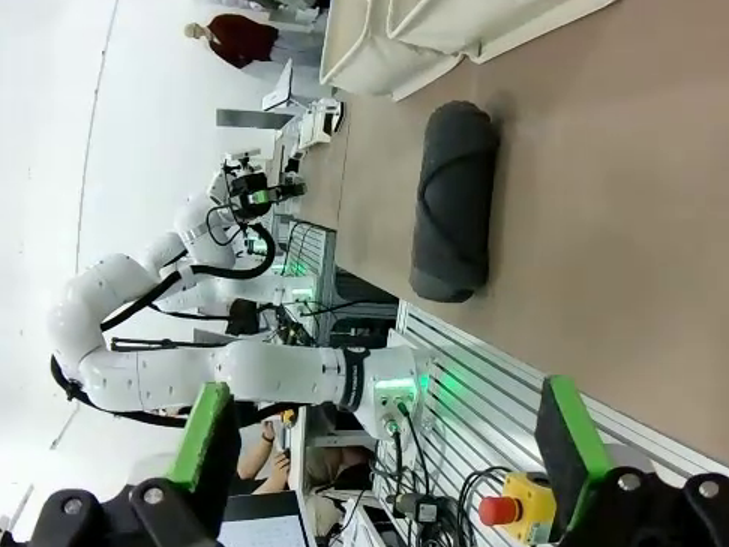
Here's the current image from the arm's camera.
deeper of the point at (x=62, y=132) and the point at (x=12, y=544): the point at (x=62, y=132)
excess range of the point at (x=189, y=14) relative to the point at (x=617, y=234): 369 centimeters
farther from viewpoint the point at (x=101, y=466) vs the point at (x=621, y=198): the point at (x=101, y=466)
